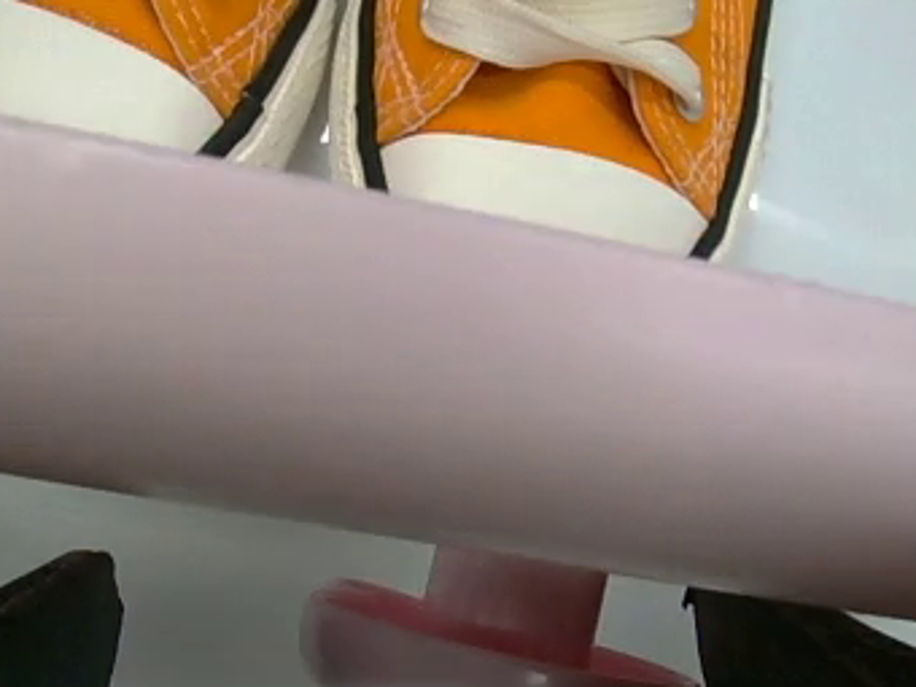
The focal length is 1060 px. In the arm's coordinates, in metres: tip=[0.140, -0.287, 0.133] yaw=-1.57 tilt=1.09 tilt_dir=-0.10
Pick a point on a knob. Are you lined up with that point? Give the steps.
Knob: at (505, 682)
Spot straight below the gripper: (405, 577)
Error right in the image ≈ 0.007 m
Error up in the image ≈ -0.014 m
Image right, in the arm's axes = (cos(yaw), sin(yaw)) = (cos(-1.57), sin(-1.57)) = (0.001, -1.000)
Image up, in the arm's axes = (-sin(yaw), cos(yaw)) = (1.000, 0.001)
Move = error right * image right + error up * image up = 0.007 * (0.001, -1.000) + (-0.014) * (1.000, 0.001) = (-0.014, -0.007) m
Target = tip + move = (0.140, -0.287) + (-0.014, -0.007) = (0.126, -0.294) m
Length of the move = sqrt((-0.014)^2 + (-0.007)^2) = 0.016 m
Lined up (within 0.02 m)? 0.016 < 0.02, so yes
